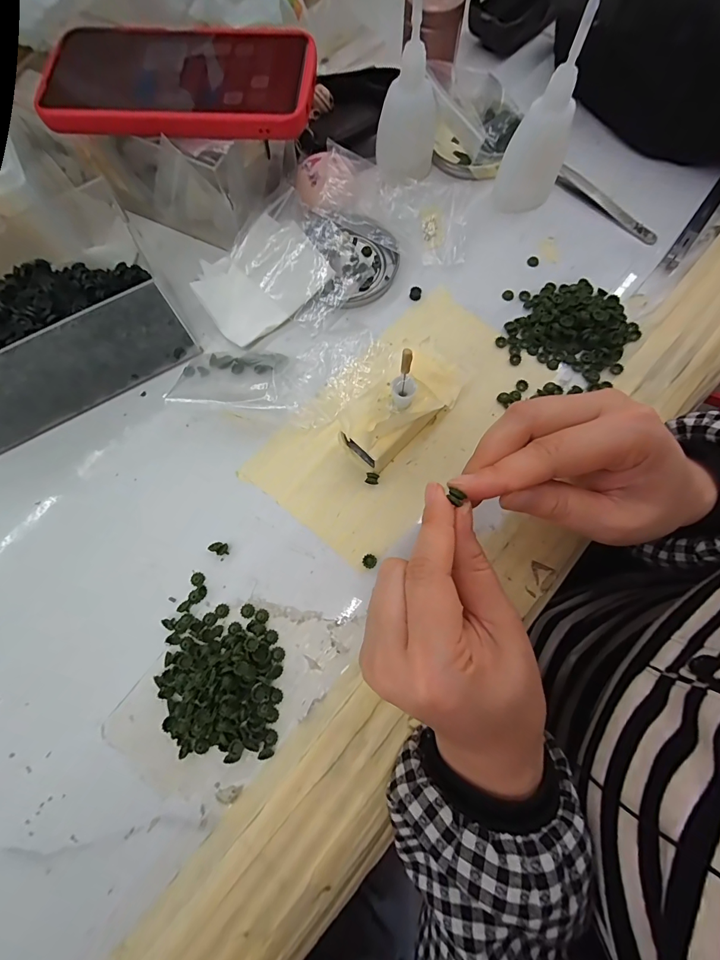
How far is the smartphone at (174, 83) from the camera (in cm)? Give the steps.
Edges: (38, 85), (316, 83)
Real size parallel to the image plane ≈ 17.4 cm
Size in the image = √((316 − 38)² + (85 − 83)²) = 278 px
Focal length ≈ 390 px
Depth = focal length × real size ÷ size in the image = 390 × 17.4 ÷ 278 = 24.4 cm
